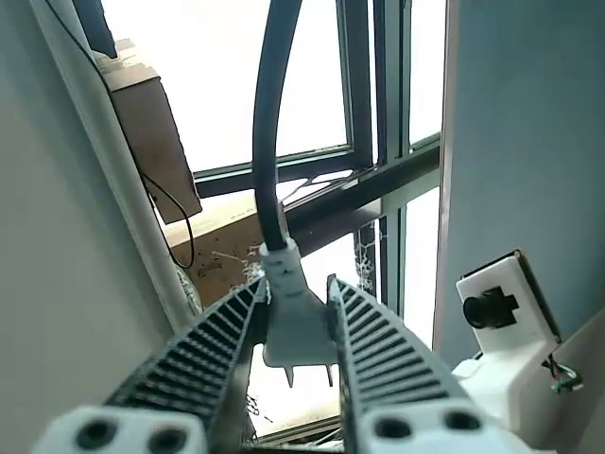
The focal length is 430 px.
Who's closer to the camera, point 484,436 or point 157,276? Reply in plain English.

That's point 484,436.

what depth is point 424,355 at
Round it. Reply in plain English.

That's 0.09 m.

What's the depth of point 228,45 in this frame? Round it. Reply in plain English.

I'd say 0.73 m.

